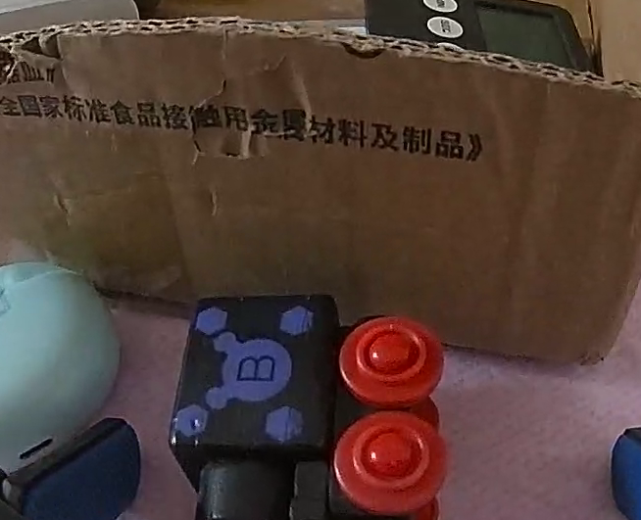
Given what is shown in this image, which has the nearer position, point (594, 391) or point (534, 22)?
point (594, 391)

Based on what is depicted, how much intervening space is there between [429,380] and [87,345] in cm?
7.5

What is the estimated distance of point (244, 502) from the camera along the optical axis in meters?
0.123

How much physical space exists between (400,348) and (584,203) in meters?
0.043

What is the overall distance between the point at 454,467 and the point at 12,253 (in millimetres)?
121

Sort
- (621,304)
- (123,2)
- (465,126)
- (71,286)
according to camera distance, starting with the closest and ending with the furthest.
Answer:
(465,126) → (621,304) → (71,286) → (123,2)

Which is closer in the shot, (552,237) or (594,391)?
(552,237)

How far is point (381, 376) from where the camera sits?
5.20 inches

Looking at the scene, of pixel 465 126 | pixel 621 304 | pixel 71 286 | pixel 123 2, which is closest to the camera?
pixel 465 126

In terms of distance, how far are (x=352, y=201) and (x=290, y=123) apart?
19 millimetres

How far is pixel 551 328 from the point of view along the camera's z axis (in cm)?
15.0

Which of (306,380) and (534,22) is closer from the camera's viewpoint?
(306,380)

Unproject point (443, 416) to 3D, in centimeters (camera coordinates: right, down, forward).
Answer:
(2.7, 3.4, 15.6)

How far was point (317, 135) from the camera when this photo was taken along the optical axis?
12.8 centimetres

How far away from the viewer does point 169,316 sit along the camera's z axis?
17.9 cm

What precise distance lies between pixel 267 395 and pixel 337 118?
0.051 metres

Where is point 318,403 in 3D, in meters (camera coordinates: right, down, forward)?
(-0.001, 0.026, 0.131)

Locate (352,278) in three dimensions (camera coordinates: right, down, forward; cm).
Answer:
(0.7, 0.4, 15.3)

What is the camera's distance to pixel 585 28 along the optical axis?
0.818 ft

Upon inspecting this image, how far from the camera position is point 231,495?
0.409 ft

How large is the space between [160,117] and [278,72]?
27mm

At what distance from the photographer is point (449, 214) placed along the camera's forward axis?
13.4 centimetres

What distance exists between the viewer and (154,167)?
0.144 metres
